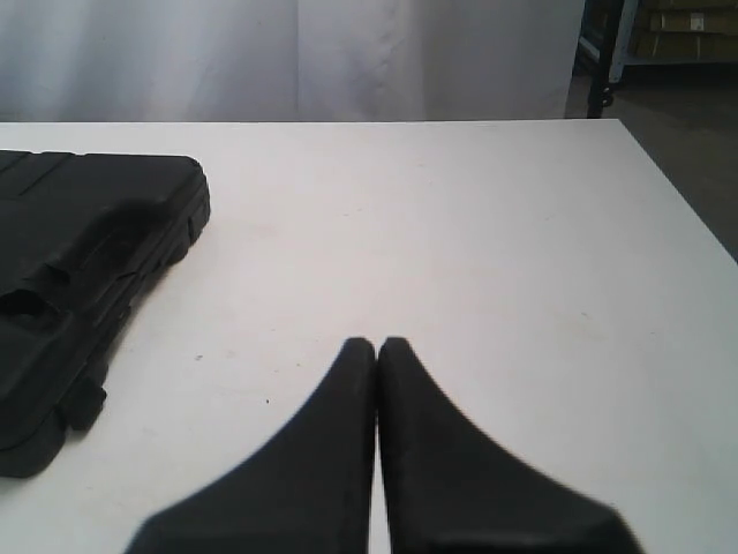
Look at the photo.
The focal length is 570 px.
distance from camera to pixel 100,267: 38.9 cm
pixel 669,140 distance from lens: 217.3 cm
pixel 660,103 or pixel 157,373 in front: pixel 157,373
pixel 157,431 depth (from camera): 31.9 cm
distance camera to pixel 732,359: 35.6 cm
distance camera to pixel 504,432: 31.5 cm
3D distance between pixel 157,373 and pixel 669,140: 227.6 cm
